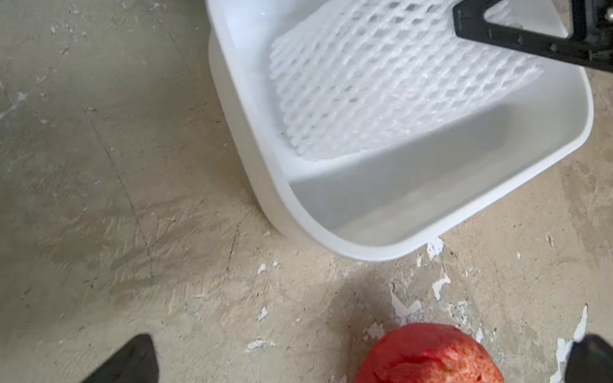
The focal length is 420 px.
the white tub located at (386, 208) observed depth: 26cm
viewer distance to the spot at (5, 310): 19cm
sensor-to-spot at (289, 165) distance: 24cm
